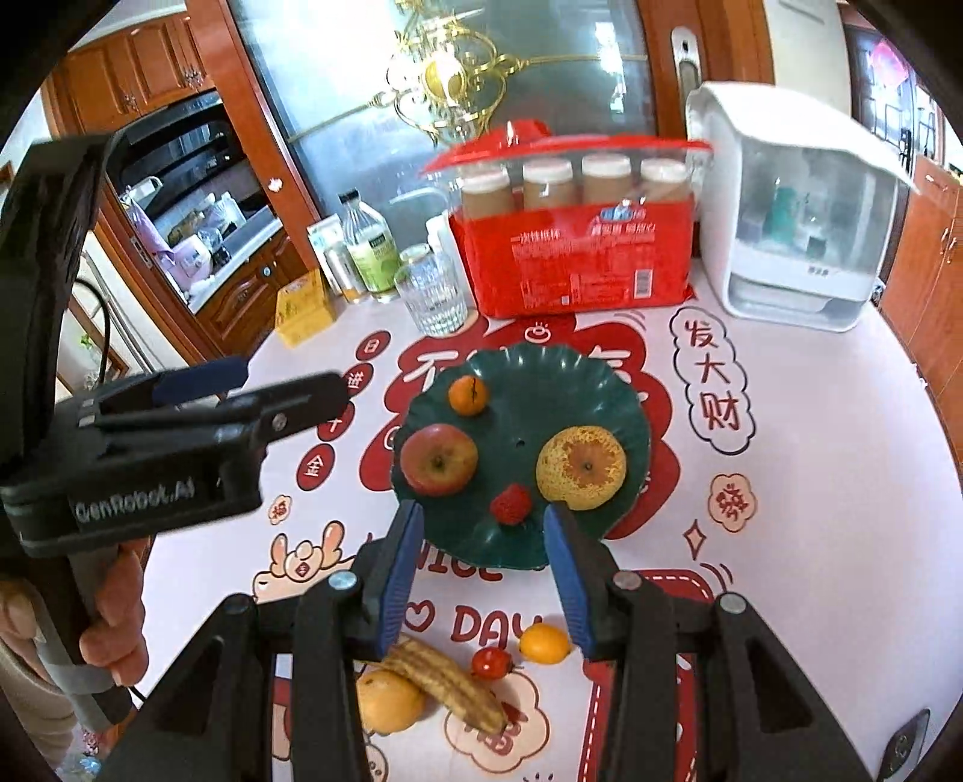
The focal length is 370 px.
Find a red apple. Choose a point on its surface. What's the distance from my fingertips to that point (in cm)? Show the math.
Where the fingertips would meet: pixel (486, 515), depth ≈ 12.9 cm
Red apple: pixel (439, 457), depth ≈ 30.1 cm
Ahead = object depth − fingertip depth = 30.1 − 12.9 = 17.2 cm
Right of the fingertips ≈ -3.7 cm
Down from the fingertips ≈ -0.1 cm
Distance = √(ahead² + right² + down²) = √(17.2² + (-3.7)² + (-0.1)²) = 17.6 cm
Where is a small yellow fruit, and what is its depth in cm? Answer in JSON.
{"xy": [543, 645], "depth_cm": 21.8}
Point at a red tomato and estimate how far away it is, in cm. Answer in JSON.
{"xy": [489, 663], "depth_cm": 22.1}
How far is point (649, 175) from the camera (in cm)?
30.6
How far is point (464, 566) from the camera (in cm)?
29.4
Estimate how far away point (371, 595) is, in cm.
7.4
